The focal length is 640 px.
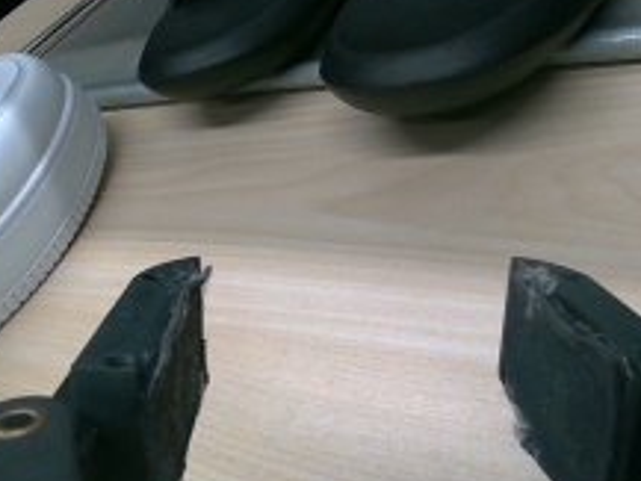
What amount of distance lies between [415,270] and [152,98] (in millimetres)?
203

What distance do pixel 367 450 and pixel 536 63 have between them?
0.13 m

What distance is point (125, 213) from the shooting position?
26.9 centimetres

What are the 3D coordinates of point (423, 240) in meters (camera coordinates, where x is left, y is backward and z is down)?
(-0.031, -0.193, 0.000)

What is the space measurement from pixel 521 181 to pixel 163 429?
0.15 m

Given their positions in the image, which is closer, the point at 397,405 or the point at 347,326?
the point at 397,405

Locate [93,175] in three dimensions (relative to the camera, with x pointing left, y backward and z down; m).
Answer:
(0.102, -0.284, -0.029)

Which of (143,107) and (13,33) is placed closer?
(143,107)

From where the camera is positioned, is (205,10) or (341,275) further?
(205,10)

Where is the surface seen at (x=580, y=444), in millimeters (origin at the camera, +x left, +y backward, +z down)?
(-32, -78, 25)

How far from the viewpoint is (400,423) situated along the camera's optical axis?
0.499 feet

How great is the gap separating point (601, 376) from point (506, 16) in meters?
0.14

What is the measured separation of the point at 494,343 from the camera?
15.9 centimetres

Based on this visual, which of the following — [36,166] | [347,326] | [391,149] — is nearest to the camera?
[347,326]

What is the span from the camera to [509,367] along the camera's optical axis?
0.10 m

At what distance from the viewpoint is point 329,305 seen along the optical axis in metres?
0.19

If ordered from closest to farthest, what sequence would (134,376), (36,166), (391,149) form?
(134,376) → (391,149) → (36,166)

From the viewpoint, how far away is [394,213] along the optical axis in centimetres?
20.7

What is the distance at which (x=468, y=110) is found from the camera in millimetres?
232

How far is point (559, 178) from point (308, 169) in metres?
0.09

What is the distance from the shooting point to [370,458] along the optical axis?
148 millimetres

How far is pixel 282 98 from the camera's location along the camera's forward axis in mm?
290

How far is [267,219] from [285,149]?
4.2 centimetres
